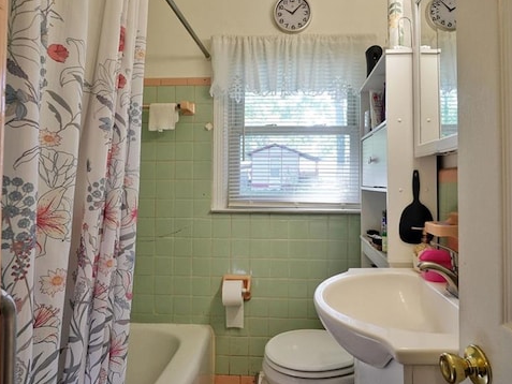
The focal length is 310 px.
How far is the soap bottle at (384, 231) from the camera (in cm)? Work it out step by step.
Edge pixels: (384, 209), (385, 253)
Physical span ≈ 18.7 cm
Span in pixels = sqrt((385 - 384)^2 + (253 - 209)^2) = 44 px
Distance from the camera = focal length * physical span / span in pixels = 310 * 18.7 / 44 = 131.8 cm
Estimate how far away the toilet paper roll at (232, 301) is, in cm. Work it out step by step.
Edge pixels: (232, 279), (232, 328)
Physical span ≈ 27.1 cm
Span in pixels = 328 - 279 = 49 px
Distance from the camera = focal length * physical span / span in pixels = 310 * 27.1 / 49 = 171.4 cm
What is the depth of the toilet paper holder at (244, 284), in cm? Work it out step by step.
Edge pixels: (223, 280), (251, 280)
Physical span ≈ 16.3 cm
Span in pixels = 251 - 223 = 28 px
Distance from the camera = focal length * physical span / span in pixels = 310 * 16.3 / 28 = 180.5 cm
